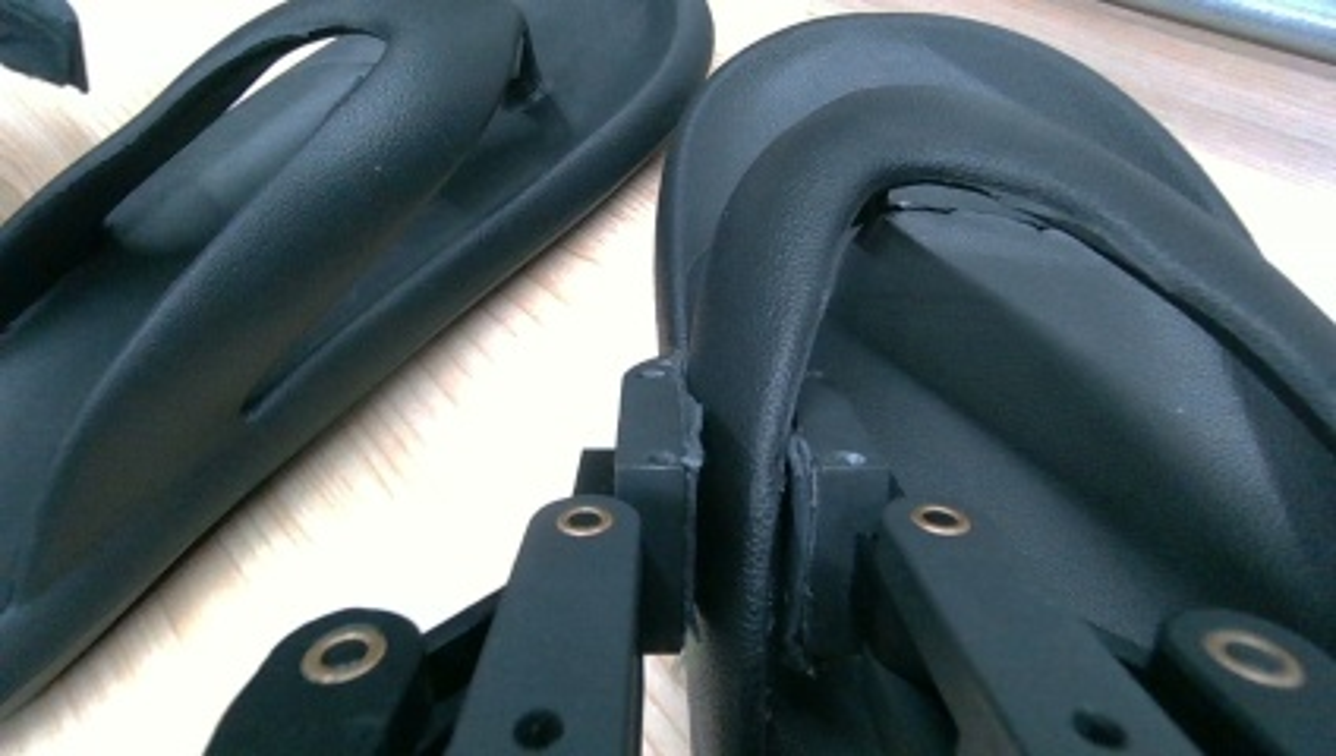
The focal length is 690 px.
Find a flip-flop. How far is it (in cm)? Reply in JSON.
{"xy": [256, 247], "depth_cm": 13.0}
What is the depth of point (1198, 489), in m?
0.104
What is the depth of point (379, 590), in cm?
15.4
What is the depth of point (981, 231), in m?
0.139
